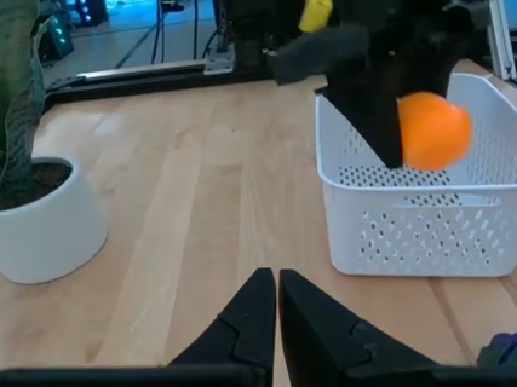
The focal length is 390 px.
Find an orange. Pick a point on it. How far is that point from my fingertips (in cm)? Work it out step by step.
Where the fingertips would meet: pixel (279, 290), depth ≈ 11.0 cm
Orange: pixel (435, 121), depth ≈ 26.5 cm
Ahead = object depth − fingertip depth = 26.5 − 11.0 = 15.5 cm
Right of the fingertips ≈ 12.1 cm
Down from the fingertips ≈ -8.7 cm
Straight-line distance = √(ahead² + right² + down²) = √(15.5² + 12.1² + (-8.7)²) = 21.5 cm
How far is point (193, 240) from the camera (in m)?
0.353
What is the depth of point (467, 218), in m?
0.247
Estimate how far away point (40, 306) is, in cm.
31.1
